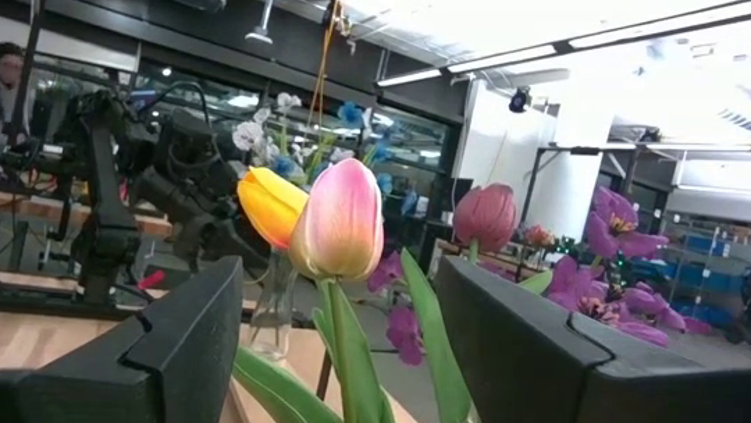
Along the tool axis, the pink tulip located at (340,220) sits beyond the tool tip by 2 inches.
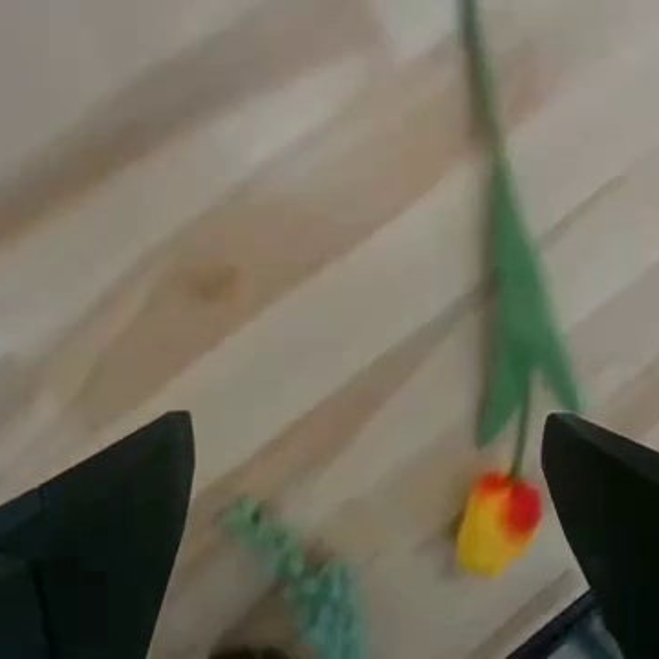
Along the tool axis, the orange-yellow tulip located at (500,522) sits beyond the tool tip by 6 inches.
